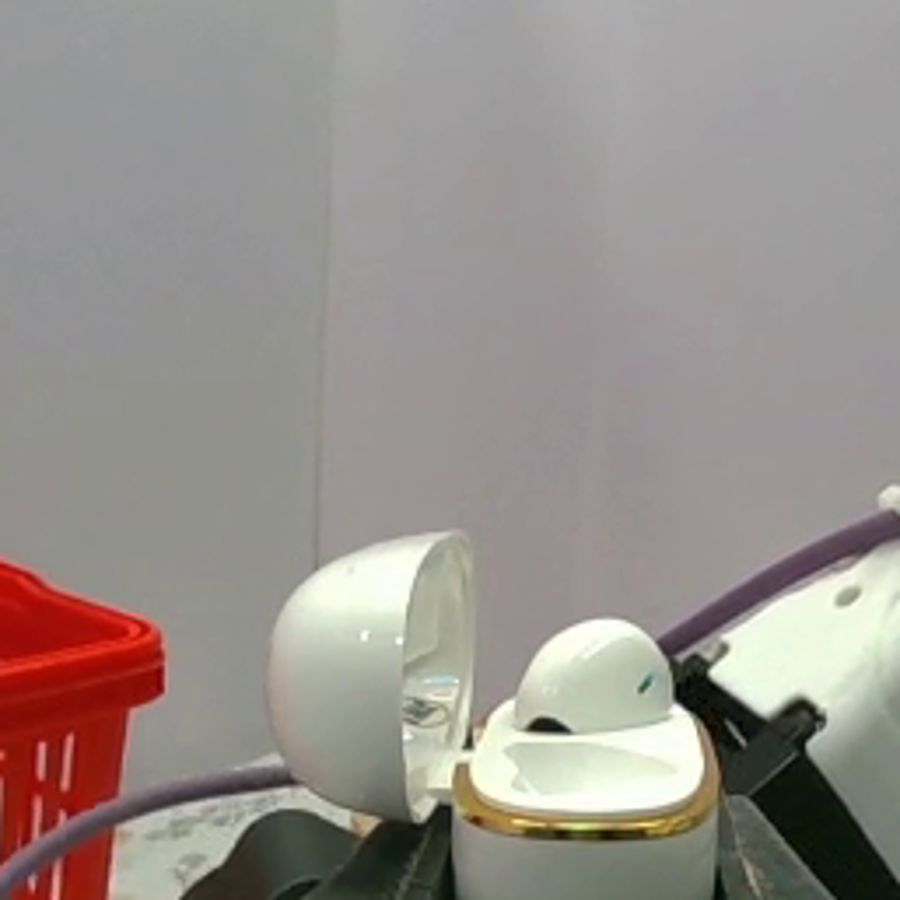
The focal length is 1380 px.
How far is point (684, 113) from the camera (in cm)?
84.8
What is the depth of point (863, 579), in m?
0.332
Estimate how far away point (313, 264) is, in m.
1.003
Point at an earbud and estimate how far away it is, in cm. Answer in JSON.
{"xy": [600, 677], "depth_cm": 12.9}
